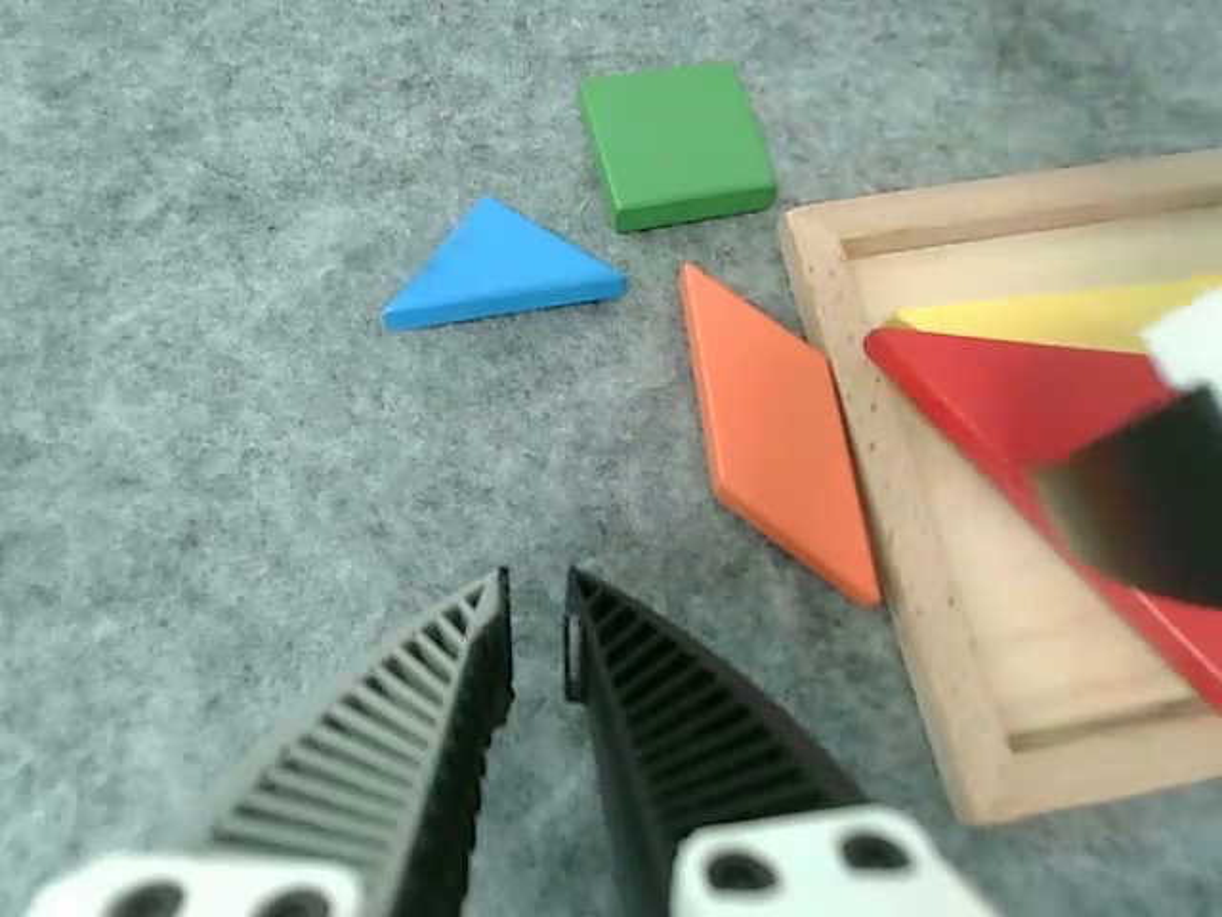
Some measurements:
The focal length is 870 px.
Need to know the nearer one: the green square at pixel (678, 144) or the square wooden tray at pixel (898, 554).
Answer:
the square wooden tray
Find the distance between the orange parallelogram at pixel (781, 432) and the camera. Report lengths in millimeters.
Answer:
~155mm
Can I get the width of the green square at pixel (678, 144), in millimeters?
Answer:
~35mm
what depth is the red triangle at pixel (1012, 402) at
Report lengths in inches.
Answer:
~6.0in
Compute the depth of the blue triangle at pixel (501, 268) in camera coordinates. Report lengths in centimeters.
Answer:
~16.4cm
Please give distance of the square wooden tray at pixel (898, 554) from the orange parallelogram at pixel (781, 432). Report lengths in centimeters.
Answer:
~2.8cm
